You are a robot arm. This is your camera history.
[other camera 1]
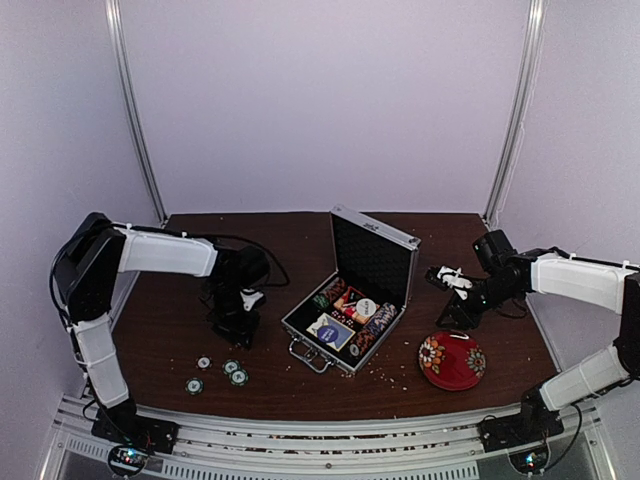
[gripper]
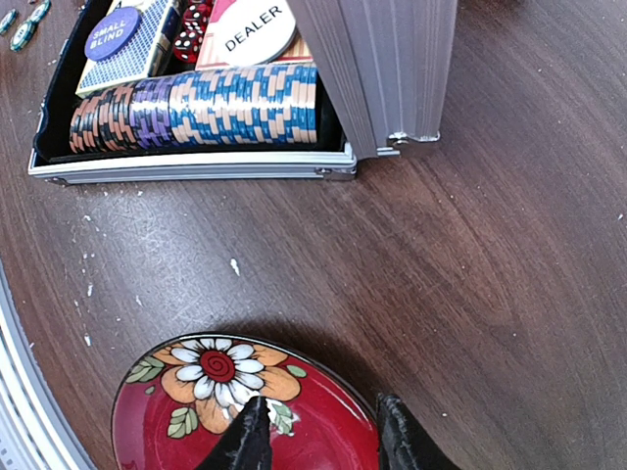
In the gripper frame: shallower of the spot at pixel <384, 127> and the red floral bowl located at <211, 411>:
spot at pixel <384, 127>
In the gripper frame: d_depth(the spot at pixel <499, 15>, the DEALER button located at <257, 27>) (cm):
2.6
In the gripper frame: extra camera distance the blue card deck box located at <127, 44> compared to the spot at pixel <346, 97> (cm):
8.2
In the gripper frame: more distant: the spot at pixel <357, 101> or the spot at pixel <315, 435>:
spot at pixel <315, 435>
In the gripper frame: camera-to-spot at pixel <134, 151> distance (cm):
15.4
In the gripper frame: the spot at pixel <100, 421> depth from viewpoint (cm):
16.3
